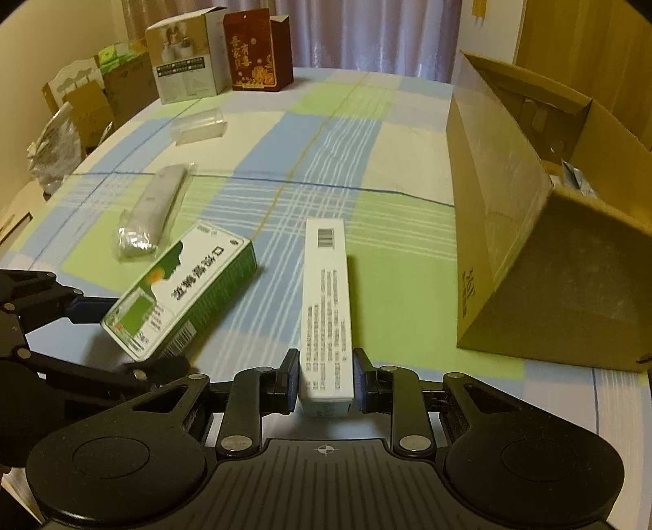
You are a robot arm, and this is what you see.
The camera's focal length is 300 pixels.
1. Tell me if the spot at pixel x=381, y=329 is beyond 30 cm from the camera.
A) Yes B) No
B
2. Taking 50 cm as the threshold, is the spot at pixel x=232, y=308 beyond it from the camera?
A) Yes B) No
B
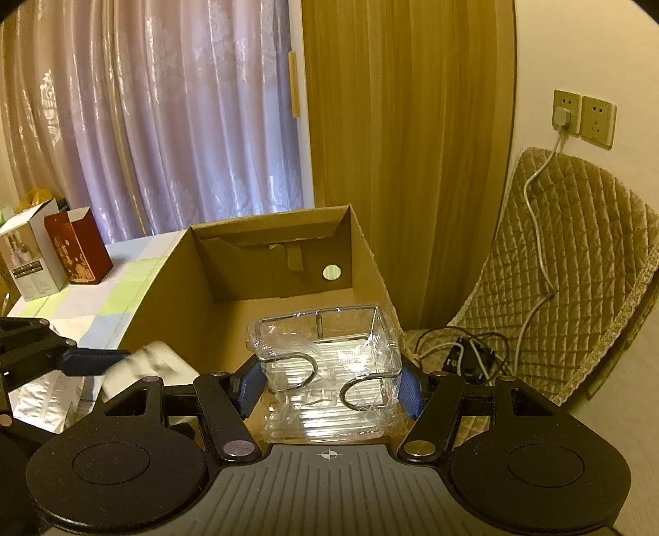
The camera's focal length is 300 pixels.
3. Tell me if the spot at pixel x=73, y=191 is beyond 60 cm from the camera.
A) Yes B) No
A
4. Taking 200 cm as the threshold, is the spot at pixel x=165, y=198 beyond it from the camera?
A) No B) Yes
A
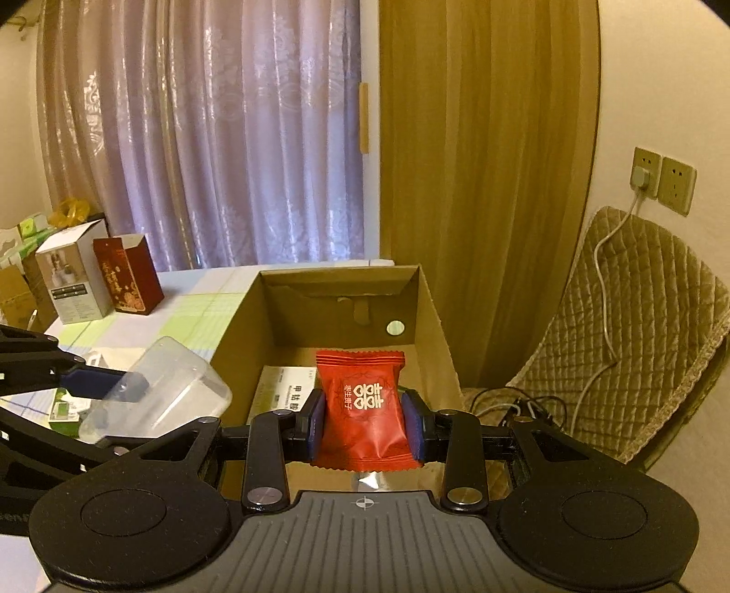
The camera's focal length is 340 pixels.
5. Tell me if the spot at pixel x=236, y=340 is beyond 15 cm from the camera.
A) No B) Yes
B
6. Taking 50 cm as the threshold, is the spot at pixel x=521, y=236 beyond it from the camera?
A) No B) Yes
B
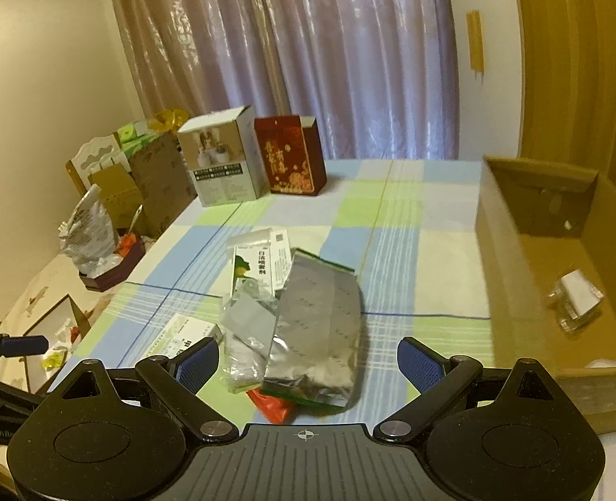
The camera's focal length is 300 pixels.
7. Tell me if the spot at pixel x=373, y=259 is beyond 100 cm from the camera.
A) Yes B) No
B
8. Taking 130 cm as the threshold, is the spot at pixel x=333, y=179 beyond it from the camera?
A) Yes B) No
B
